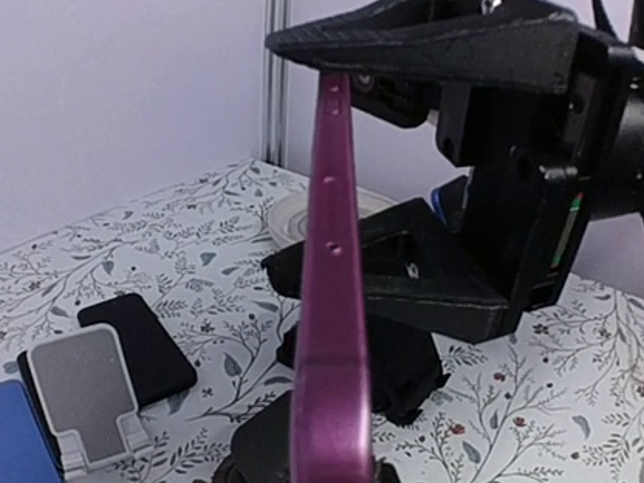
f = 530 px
Question: Find which of the spot at pixel (445, 0) and the spot at pixel (27, 143) lies farther from the camera.
Answer: the spot at pixel (27, 143)

Question: Let me know the depth of the spot at pixel (180, 75). I need it in m.
Answer: approximately 0.728 m

Question: Estimate the distance between the camera and the spot at pixel (615, 454). I need it in m.
Answer: approximately 0.368 m

